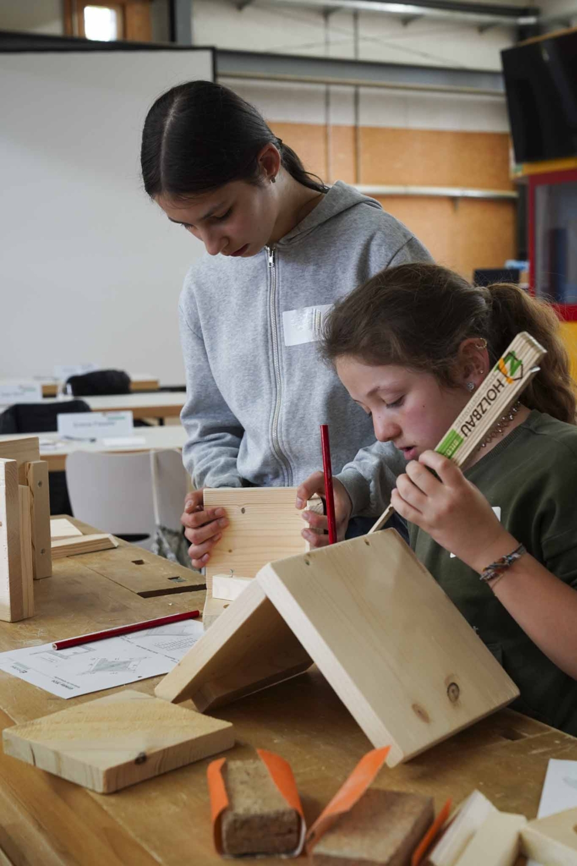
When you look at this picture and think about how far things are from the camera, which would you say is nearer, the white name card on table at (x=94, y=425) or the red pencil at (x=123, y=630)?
The red pencil
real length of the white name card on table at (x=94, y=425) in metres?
0.19 m
